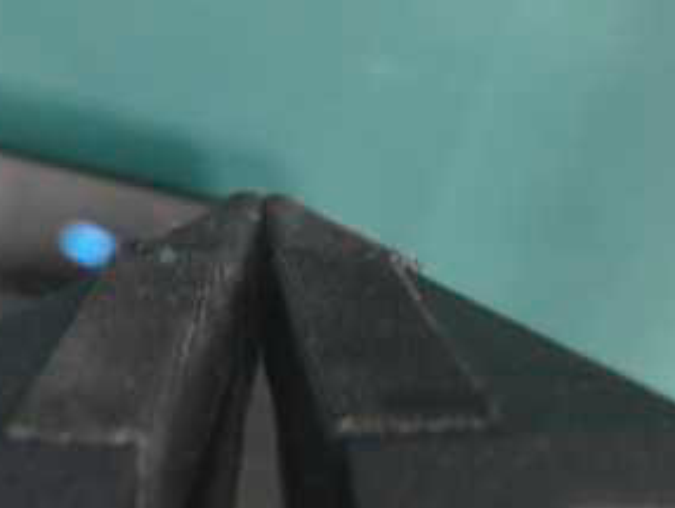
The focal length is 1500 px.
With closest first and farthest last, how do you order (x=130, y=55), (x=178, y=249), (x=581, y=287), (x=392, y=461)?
(x=392, y=461)
(x=178, y=249)
(x=130, y=55)
(x=581, y=287)

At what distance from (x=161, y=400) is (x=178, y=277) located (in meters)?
0.025

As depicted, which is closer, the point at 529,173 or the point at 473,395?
the point at 473,395

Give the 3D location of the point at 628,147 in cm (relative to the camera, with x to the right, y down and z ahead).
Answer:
(8.4, -3.1, 43.9)

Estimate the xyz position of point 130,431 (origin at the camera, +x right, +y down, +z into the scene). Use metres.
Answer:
(-0.013, 0.012, 0.098)

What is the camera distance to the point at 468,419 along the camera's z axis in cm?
9.8

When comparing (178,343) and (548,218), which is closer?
(178,343)

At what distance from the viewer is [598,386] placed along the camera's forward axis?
0.104 m

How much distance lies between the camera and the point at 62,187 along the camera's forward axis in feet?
1.376

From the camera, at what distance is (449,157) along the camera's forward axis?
434 millimetres

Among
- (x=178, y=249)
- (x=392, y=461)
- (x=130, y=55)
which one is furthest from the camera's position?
(x=130, y=55)

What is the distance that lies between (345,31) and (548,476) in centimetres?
33.0

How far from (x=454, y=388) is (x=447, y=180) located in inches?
13.22

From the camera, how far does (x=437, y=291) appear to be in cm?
13.0

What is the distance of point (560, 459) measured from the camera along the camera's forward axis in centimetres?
9.3

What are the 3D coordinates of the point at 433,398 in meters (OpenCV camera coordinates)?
(0.006, 0.010, 0.102)

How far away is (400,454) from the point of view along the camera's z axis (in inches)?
3.85

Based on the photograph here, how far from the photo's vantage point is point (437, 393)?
0.336 ft

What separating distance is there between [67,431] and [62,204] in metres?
0.331

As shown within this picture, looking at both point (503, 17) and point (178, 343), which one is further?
point (503, 17)

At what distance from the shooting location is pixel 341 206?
0.438 meters

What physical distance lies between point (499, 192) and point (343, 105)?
54 mm

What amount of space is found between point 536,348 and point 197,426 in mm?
40
